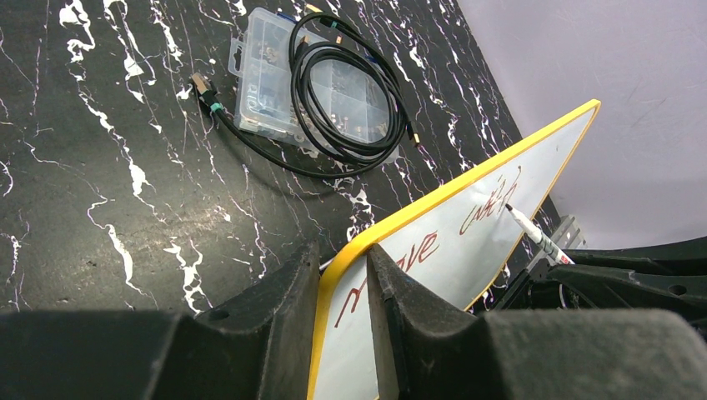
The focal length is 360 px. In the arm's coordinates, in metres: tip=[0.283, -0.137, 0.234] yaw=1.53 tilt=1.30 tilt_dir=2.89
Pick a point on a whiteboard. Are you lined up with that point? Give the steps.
Whiteboard: at (450, 237)
Spot straight below the gripper: (341, 246)
Offset right in the image ≈ 0.093 m
Offset up in the image ≈ 0.021 m
Image right, in the arm's axes = (cos(yaw), sin(yaw)) = (cos(1.53), sin(1.53)) = (0.041, 0.999)
Image up, in the arm's axes = (-sin(yaw), cos(yaw)) = (-0.999, 0.041)
Move = offset right × image right + offset up × image up = 0.093 × (0.041, 0.999) + 0.021 × (-0.999, 0.041) = (-0.017, 0.094) m
New position = tip + move = (0.283, -0.137) + (-0.017, 0.094) = (0.266, -0.043) m
Distance to move = √((-0.017)² + 0.094²) = 0.096 m
Lined up (within 0.02 m)? 0.096 ≥ 0.02, so no
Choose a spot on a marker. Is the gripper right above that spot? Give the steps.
Marker: at (558, 257)
Spot straight below the gripper: (341, 246)
Offset right in the image ≈ 0.234 m
Offset up in the image ≈ 0.026 m (measured parallel to the ground, though from here the point appears below the landing spot)
Image right, in the arm's axes = (cos(yaw), sin(yaw)) = (cos(1.53), sin(1.53)) = (0.041, 0.999)
Image up, in the arm's axes = (-sin(yaw), cos(yaw)) = (-0.999, 0.041)
Move = offset right × image right + offset up × image up = 0.234 × (0.041, 0.999) + 0.026 × (-0.999, 0.041) = (-0.016, 0.235) m
New position = tip + move = (0.283, -0.137) + (-0.016, 0.235) = (0.267, 0.098) m
Distance to move = √((-0.016)² + 0.235²) = 0.236 m
Lined up (within 0.02 m)? 0.236 ≥ 0.02, so no
